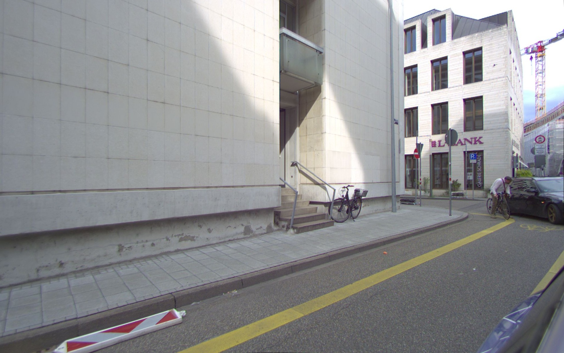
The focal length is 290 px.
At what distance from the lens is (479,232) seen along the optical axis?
7.89 metres

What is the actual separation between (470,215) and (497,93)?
1550 centimetres

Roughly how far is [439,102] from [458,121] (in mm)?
2291

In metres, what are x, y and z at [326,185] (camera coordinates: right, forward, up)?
(1.44, 8.78, -0.36)

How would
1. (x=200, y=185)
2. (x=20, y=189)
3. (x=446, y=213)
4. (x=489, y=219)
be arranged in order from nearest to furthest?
(x=20, y=189)
(x=200, y=185)
(x=489, y=219)
(x=446, y=213)

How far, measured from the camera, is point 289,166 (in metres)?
9.77

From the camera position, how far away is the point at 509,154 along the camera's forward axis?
21.2 meters

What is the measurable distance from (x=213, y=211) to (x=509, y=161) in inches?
936

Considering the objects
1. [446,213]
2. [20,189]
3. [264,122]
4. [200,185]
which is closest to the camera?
[20,189]

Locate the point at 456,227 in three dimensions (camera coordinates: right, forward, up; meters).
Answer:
(5.35, 8.73, -1.56)

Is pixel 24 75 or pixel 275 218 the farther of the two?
pixel 275 218

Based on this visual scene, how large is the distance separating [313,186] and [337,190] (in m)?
0.76

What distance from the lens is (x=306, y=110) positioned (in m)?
9.33

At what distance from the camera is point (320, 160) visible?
352 inches

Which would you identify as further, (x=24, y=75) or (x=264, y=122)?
(x=264, y=122)

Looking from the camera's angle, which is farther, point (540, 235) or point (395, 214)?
point (395, 214)

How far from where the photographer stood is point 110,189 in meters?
4.68

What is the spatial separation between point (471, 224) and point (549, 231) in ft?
6.14

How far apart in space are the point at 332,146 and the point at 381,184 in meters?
3.41

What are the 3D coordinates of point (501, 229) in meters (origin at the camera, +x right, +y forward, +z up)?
(6.26, 8.17, -1.53)

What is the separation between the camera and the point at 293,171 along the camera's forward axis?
9674 mm

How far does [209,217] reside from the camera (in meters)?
6.05

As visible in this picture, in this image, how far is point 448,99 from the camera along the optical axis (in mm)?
24188
